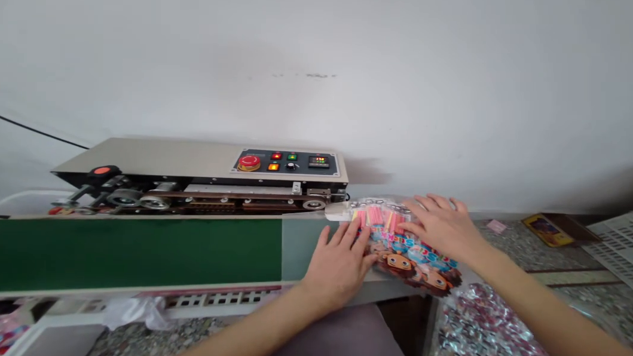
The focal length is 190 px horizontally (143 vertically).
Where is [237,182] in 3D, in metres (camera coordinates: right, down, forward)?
(-0.160, 0.010, 0.395)

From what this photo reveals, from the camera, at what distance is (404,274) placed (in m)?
0.30

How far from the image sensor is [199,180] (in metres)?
0.40

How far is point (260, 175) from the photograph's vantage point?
0.39 meters

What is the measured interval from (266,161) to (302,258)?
26.9 centimetres

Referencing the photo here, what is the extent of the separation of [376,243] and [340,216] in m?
0.10

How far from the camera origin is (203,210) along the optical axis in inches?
16.81

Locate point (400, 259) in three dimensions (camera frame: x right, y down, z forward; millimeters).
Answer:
(142, 180, 327)

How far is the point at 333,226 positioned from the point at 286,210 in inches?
4.37

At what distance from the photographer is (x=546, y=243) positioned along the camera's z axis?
1031 millimetres

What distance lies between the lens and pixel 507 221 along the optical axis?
1132 millimetres

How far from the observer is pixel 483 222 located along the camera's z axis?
1.08 meters

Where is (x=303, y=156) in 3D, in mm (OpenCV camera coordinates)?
(-32, -71, 452)

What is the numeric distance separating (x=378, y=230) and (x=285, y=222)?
18.6 centimetres

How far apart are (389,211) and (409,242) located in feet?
0.25

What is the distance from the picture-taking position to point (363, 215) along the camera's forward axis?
1.286 ft

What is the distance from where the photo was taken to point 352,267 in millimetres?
291
